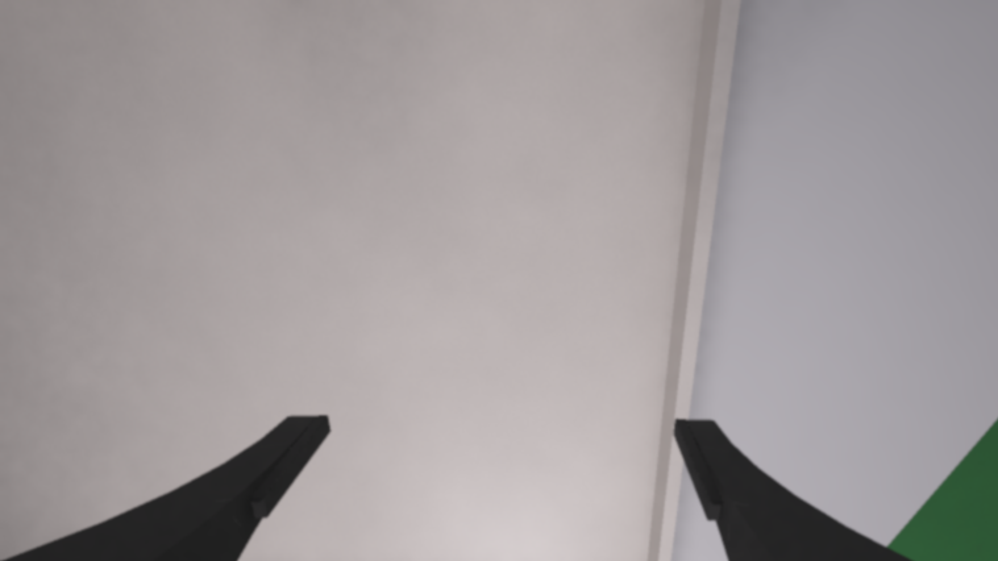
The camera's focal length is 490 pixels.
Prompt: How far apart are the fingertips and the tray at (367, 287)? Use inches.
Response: 2.6 in

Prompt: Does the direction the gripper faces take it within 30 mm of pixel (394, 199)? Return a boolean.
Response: false

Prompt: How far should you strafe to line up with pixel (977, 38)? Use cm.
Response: 11.8 cm right

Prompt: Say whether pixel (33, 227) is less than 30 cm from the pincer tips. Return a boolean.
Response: true

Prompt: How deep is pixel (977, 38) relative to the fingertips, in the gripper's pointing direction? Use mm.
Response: 48 mm

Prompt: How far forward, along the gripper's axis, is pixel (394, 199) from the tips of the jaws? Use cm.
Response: 4.7 cm

